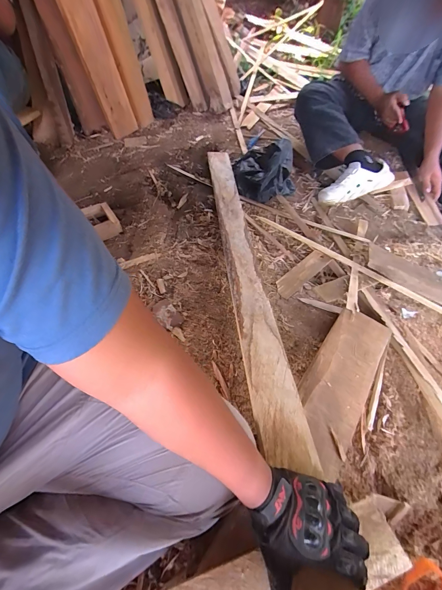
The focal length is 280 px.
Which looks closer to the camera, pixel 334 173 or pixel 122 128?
pixel 334 173

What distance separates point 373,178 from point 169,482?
106.3 cm

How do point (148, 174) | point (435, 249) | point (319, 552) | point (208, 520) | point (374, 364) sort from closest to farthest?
point (319, 552) → point (208, 520) → point (374, 364) → point (435, 249) → point (148, 174)

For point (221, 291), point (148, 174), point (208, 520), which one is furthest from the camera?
point (148, 174)

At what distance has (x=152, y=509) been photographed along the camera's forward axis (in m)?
0.37

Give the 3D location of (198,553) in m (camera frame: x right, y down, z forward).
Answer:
(-0.035, 0.408, 0.440)

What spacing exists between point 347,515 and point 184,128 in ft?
5.00

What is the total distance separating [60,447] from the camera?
1.157 feet

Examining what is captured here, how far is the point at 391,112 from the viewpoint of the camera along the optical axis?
1.03m

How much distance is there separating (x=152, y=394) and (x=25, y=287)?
14.6 cm

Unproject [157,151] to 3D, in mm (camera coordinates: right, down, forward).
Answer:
(-281, -635, 1225)

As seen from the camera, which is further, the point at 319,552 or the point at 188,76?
the point at 188,76

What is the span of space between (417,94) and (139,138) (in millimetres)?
1165

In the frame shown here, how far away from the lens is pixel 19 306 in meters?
0.20

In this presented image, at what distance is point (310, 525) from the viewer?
1.148 feet

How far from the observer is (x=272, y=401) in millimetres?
506

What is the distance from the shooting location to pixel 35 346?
216mm

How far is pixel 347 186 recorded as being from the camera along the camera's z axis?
0.96 meters

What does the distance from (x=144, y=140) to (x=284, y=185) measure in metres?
0.71

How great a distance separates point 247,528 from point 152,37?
197.9 centimetres

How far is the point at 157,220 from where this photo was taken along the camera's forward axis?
3.069ft

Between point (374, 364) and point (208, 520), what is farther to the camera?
point (374, 364)

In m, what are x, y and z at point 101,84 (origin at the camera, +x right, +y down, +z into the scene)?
(-0.503, -0.888, 1.172)
